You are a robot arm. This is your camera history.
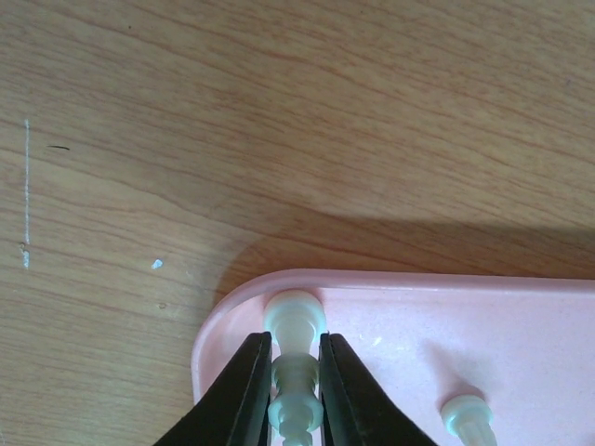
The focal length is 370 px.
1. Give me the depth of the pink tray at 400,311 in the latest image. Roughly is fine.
12 cm
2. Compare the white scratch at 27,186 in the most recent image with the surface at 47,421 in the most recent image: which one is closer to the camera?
the white scratch at 27,186 in the most recent image
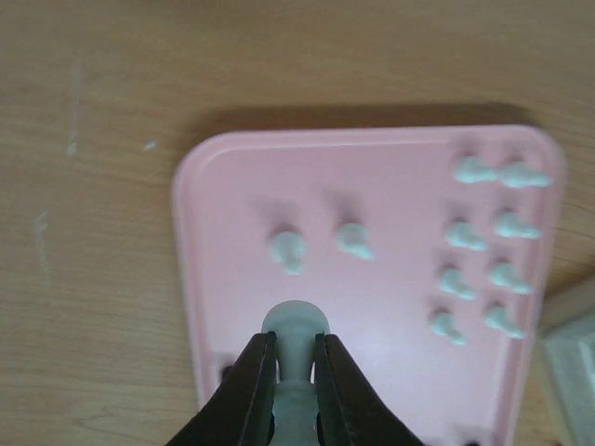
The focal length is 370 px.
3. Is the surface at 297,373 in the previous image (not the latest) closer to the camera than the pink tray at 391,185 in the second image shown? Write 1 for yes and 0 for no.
1
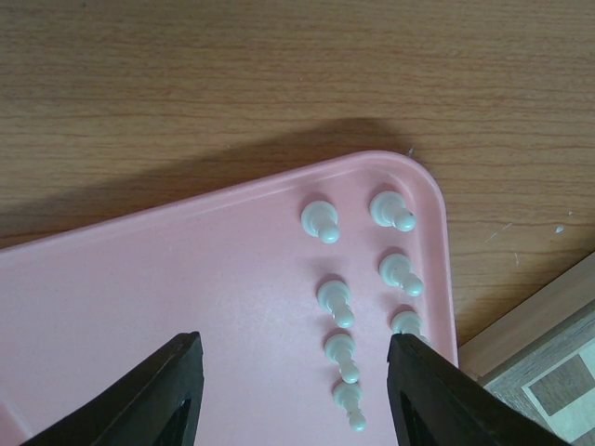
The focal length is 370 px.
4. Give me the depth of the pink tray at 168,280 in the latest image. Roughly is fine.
16 cm
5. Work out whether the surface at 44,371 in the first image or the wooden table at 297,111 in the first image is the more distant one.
the surface at 44,371 in the first image
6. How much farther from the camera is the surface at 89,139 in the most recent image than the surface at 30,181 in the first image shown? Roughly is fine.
4 cm
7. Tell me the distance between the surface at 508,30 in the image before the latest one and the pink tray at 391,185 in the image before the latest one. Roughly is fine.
11 cm
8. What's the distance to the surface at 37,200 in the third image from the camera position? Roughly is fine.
14 cm
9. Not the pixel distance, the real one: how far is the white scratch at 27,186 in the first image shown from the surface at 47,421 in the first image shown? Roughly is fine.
10 cm
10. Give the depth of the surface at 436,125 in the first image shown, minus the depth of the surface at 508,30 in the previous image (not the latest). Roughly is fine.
-10 cm
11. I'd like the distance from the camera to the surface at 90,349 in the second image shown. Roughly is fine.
23 cm
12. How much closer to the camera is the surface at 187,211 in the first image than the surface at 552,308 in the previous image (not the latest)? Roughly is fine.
14 cm
